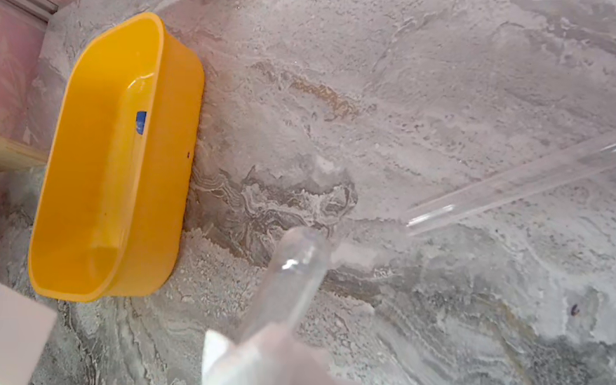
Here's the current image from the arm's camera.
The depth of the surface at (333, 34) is 366 mm.
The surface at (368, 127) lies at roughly 327 mm from the camera.
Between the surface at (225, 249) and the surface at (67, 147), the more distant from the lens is the surface at (67, 147).
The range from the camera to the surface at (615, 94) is 255 mm.
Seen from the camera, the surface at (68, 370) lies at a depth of 454 mm.
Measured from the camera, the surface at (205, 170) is 410 mm away.
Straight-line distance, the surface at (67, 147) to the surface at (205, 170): 168 mm.
